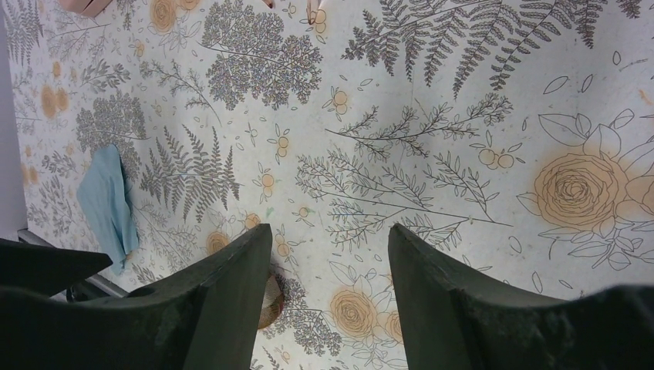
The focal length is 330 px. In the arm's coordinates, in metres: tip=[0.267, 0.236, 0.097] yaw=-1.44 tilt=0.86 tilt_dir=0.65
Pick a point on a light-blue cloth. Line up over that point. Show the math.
Light-blue cloth: at (101, 192)
Going straight down, the gripper lands at: (398, 197)
Gap right in the image ≈ -0.392 m
Gap up in the image ≈ -0.025 m
Image right, in the arm's axes = (cos(yaw), sin(yaw)) = (cos(-1.44), sin(-1.44)) = (0.130, -0.991)
Image up, in the arm's axes = (-sin(yaw), cos(yaw)) = (0.991, 0.130)
Move = gap right * image right + gap up * image up = -0.392 * (0.130, -0.991) + (-0.025) * (0.991, 0.130) = (-0.076, 0.385) m
Goal = tip + move = (0.267, 0.236) + (-0.076, 0.385) = (0.191, 0.621) m
Distance to move = sqrt((-0.076)^2 + 0.385^2) = 0.392 m
Lined up to begin with (within 0.02 m)? 0.392 >= 0.02, so no
